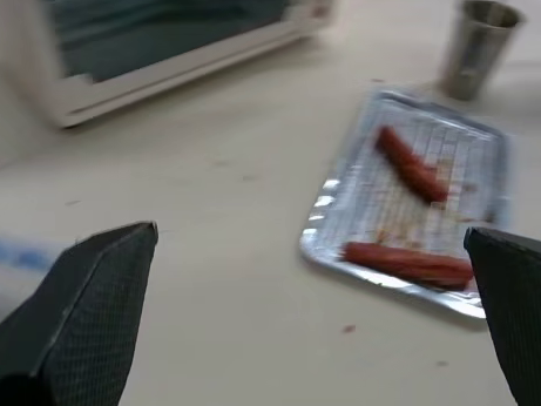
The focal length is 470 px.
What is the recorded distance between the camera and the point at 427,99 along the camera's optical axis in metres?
0.46

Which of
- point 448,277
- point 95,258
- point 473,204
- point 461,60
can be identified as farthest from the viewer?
point 461,60

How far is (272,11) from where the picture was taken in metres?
0.43

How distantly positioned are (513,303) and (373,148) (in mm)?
328

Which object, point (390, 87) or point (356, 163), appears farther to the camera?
point (390, 87)

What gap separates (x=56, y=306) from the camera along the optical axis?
6.4 cm

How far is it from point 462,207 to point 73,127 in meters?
0.33

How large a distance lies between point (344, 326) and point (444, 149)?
19.9cm

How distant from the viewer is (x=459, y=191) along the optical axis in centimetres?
37.0

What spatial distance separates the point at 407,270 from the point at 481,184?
126 millimetres

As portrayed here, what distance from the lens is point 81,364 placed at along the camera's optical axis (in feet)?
0.21

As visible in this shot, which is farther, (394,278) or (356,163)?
(356,163)

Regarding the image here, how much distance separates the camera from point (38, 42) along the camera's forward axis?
1.048 ft

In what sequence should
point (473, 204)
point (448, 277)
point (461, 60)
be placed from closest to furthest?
point (448, 277) < point (473, 204) < point (461, 60)

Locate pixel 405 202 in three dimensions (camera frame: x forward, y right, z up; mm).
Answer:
(360, 104, 0)

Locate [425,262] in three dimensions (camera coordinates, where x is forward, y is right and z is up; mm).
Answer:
(300, 100, -39)

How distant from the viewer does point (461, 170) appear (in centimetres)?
38.7

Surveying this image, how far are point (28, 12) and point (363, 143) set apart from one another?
0.27 meters

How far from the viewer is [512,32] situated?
412 millimetres

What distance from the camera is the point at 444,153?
401 millimetres

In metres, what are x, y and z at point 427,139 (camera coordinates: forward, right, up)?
(0.413, 0.140, 0.057)

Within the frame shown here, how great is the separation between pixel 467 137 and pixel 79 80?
33.1 cm

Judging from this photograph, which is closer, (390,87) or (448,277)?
(448,277)
